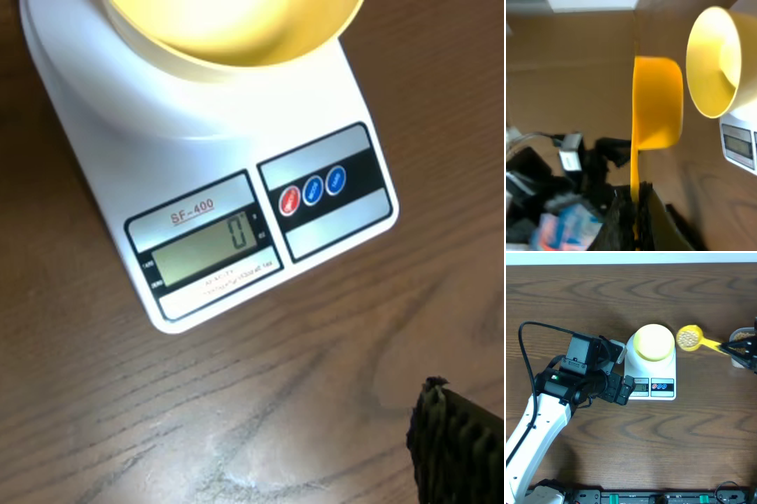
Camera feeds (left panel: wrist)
The forward distance from the fingertips along the gripper's axis to the scale near (216, 210) is 14.2cm.
